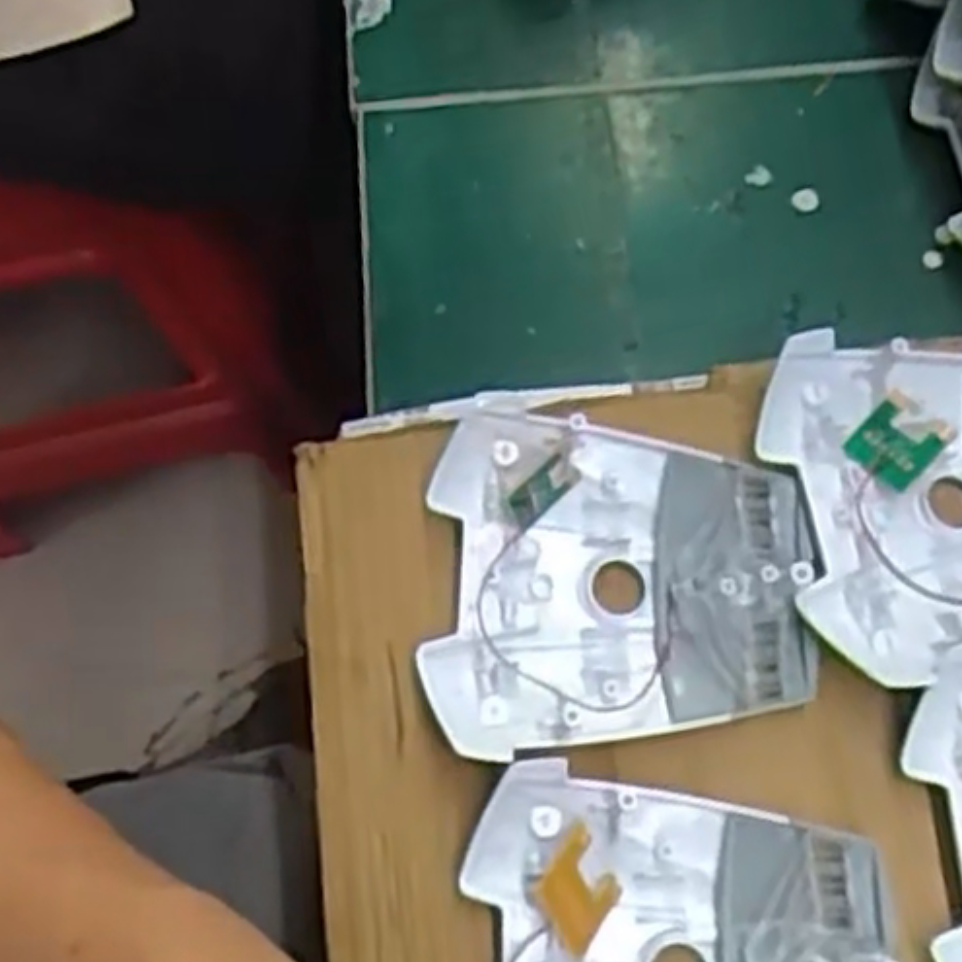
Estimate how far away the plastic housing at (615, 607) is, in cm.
38.3
